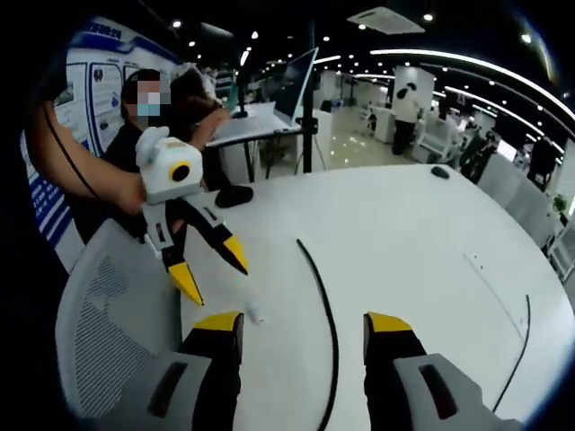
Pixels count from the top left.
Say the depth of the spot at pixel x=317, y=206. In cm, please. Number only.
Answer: 44.8
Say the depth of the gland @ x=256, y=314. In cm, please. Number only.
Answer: 24.6
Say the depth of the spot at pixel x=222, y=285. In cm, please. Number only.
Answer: 27.9
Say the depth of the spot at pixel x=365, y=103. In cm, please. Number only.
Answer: 452.1
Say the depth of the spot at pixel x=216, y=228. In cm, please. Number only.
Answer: 20.7
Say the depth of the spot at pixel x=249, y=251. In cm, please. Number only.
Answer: 33.7
